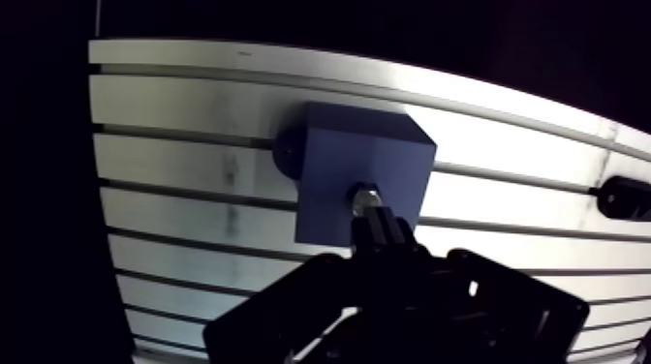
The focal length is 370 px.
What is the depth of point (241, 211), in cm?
30.2
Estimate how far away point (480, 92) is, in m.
0.257
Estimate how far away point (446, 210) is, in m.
0.300
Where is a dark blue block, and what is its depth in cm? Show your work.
Position in the image: (369, 147)
Edge pixels: (303, 172), (426, 184)
Span in pixels = sqrt((426 - 303)**2 + (184 - 172)**2) = 124 px
Actual span ~ 7.3 cm
Distance from the camera = focal length * actual span / span in pixels = 370 * 7.3 / 124 = 21.8 cm
